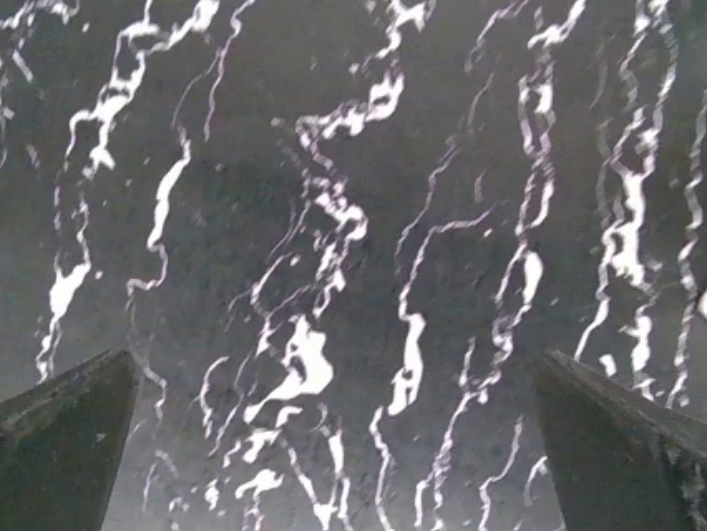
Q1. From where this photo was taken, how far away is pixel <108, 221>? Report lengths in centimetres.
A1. Relative to the camera, pixel <108, 221> sits at a depth of 32.8 centimetres.

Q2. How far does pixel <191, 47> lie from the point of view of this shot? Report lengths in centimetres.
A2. Pixel <191, 47> appears at a camera distance of 34.6 centimetres.

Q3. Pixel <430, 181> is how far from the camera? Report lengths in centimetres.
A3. The estimated depth of pixel <430, 181> from the camera is 35.6 centimetres.

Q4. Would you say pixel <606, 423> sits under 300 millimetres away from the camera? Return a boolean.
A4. True

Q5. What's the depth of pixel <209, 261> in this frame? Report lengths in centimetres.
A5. Seen from the camera, pixel <209, 261> lies at a depth of 33.2 centimetres.

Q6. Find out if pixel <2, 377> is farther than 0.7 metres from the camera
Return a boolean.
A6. False

